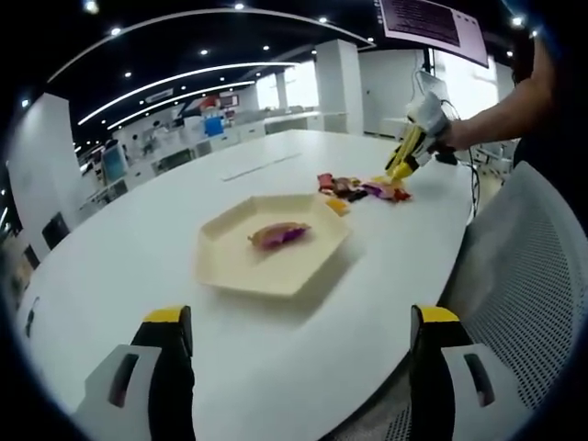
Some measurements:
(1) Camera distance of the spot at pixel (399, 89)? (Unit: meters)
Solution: 3.339
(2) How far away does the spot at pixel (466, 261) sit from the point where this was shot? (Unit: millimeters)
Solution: 200
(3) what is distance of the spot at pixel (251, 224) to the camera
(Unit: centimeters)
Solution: 31.9
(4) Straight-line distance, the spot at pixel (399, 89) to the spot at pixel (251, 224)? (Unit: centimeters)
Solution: 500.6
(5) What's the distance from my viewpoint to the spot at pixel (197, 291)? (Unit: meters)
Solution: 0.216
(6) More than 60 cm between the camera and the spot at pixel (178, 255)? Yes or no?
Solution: no
